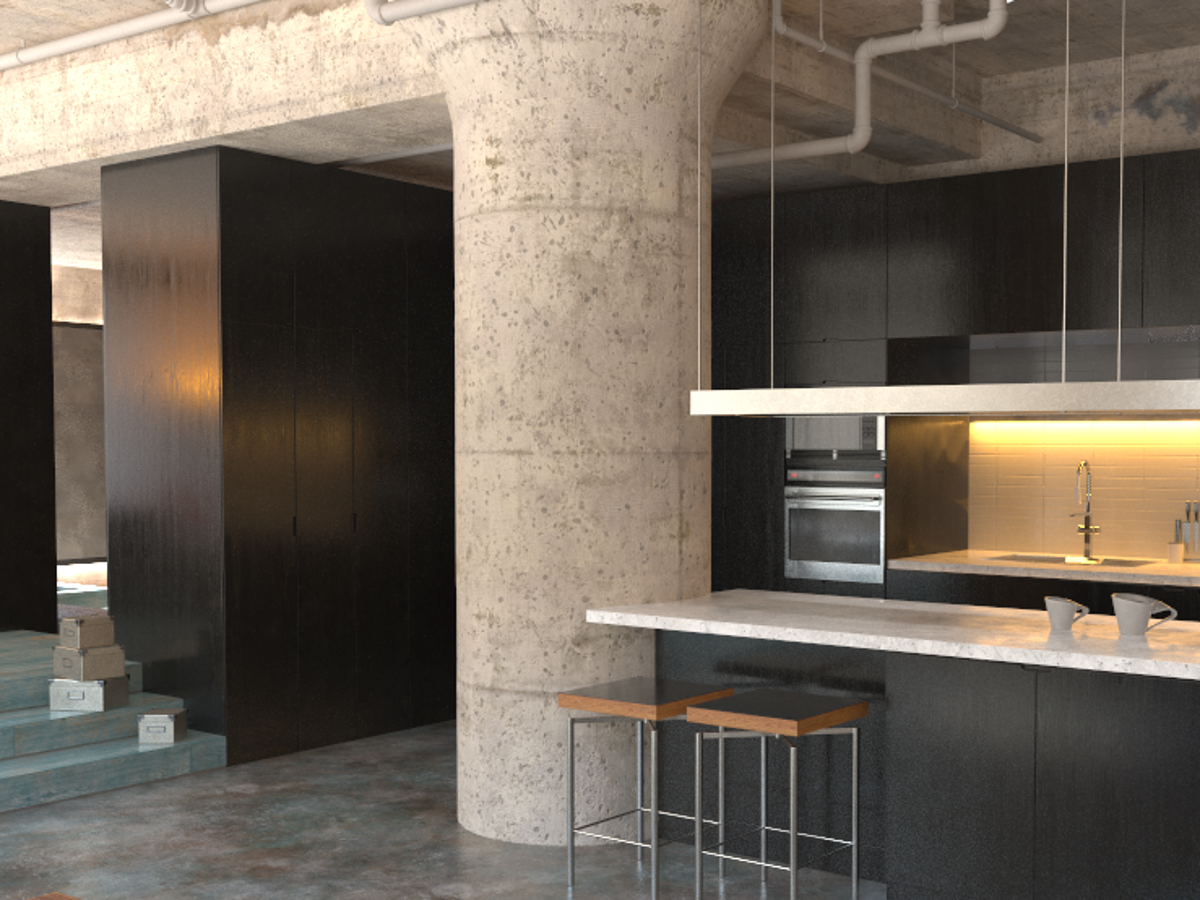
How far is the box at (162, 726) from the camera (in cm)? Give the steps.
Edge pixels: (138, 726), (187, 726)
True size ≈ 23.7 cm
Size in the image = 187 - 138 = 49 px
Focal length ≈ 1440 px
Distance = focal length × true size / size in the image = 1440 × 23.7 / 49 = 696.5 cm
